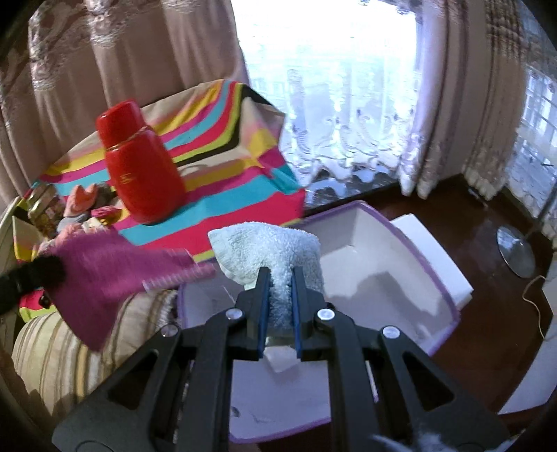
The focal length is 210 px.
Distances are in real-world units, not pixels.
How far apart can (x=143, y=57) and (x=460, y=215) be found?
1766 mm

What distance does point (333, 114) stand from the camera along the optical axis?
0.858 meters

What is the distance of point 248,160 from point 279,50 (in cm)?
50.7

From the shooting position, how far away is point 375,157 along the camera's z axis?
3.590 ft

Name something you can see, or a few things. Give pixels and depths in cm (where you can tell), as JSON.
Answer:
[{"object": "red flask", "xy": [141, 174], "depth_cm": 29.5}, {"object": "striped cushion", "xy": [63, 351]}, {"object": "jar", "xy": [44, 205]}, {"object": "pale blue fluffy cloth", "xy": [268, 252], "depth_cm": 12.7}, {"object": "striped tablecloth", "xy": [223, 212], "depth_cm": 35.7}]

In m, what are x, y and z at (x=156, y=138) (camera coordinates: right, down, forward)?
(-0.218, -0.136, 0.311)

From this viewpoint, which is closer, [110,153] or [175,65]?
[110,153]

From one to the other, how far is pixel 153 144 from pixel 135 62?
0.462 metres

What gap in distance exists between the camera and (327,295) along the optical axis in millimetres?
335

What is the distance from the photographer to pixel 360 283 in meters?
0.341

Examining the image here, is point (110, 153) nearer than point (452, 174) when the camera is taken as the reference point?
Yes

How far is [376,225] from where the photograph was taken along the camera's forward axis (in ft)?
1.020

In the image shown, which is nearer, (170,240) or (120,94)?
(170,240)

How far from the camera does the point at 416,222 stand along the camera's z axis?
41.9 cm

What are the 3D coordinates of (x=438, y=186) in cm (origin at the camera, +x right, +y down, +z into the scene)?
(108.8, -21.1, 118.7)

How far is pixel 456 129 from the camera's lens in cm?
83.5

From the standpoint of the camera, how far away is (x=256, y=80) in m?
0.676

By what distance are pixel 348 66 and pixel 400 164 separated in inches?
24.24
